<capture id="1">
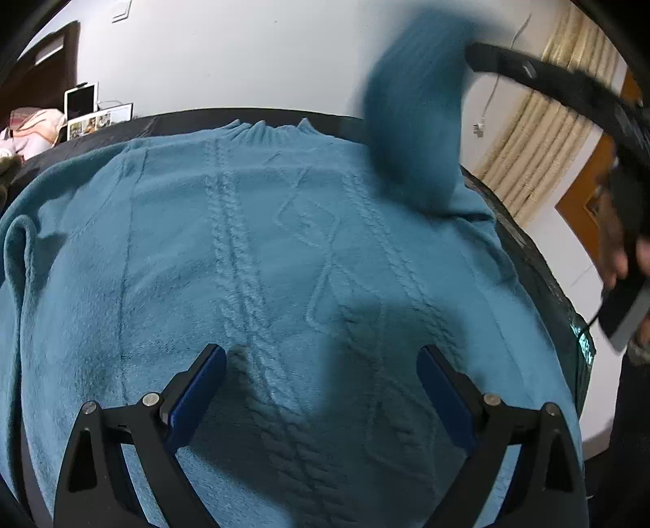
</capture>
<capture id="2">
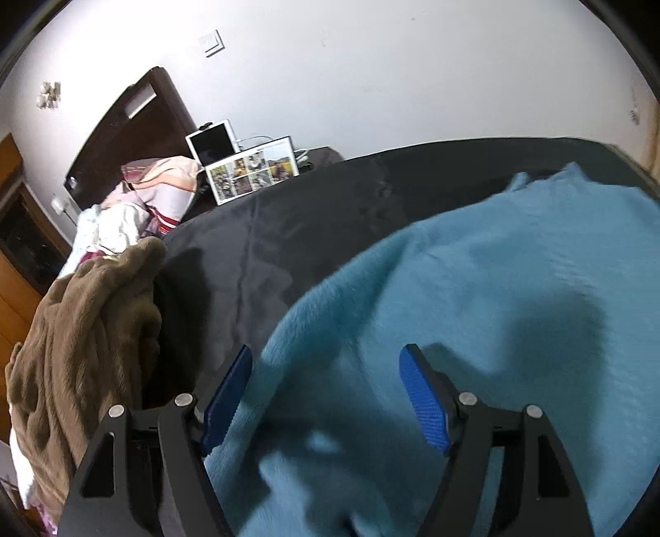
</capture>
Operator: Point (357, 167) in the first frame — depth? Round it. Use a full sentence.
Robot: From where the picture was taken, point (357, 167) in the first frame is about 25 cm away.
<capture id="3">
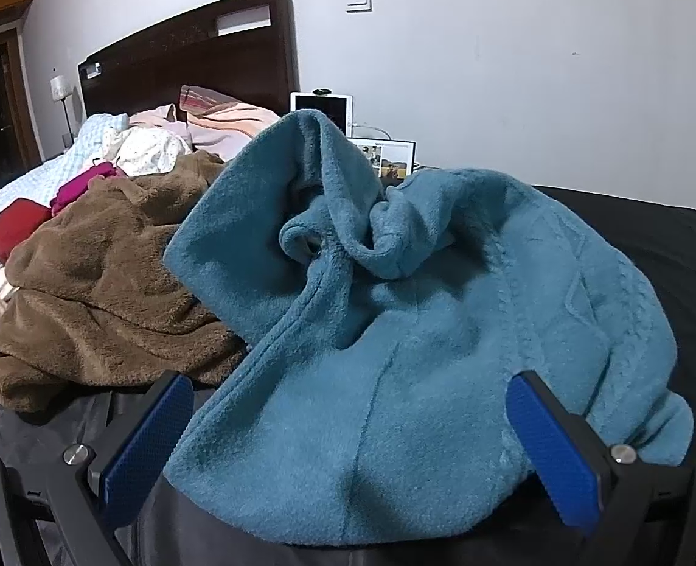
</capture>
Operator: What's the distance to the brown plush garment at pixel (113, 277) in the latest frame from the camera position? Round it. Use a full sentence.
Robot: The brown plush garment at pixel (113, 277) in the latest frame sits 26 cm from the camera.
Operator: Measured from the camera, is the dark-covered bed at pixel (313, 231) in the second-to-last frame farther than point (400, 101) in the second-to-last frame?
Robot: No.
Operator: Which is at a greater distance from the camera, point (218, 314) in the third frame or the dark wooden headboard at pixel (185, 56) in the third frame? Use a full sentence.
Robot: Of point (218, 314) in the third frame and the dark wooden headboard at pixel (185, 56) in the third frame, the one sitting further away is the dark wooden headboard at pixel (185, 56) in the third frame.
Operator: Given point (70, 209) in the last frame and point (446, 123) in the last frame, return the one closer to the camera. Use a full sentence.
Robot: Comparing how far point (70, 209) in the last frame and point (446, 123) in the last frame are from the camera, the nearer is point (70, 209) in the last frame.
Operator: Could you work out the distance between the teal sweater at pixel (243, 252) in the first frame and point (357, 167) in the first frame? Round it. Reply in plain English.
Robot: Straight-line distance, the teal sweater at pixel (243, 252) in the first frame to point (357, 167) in the first frame: 16 cm.
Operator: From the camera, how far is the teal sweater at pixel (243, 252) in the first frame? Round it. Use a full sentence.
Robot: Measured from the camera, the teal sweater at pixel (243, 252) in the first frame is 16 cm away.
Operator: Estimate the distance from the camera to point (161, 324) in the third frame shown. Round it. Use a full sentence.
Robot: Point (161, 324) in the third frame shown sits 25 cm from the camera.
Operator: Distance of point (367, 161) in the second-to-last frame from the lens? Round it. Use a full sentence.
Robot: The distance between the lens and point (367, 161) in the second-to-last frame is 29 cm.
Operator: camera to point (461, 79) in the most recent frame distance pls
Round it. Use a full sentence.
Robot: The z-distance from the camera to point (461, 79) in the most recent frame is 90 cm.
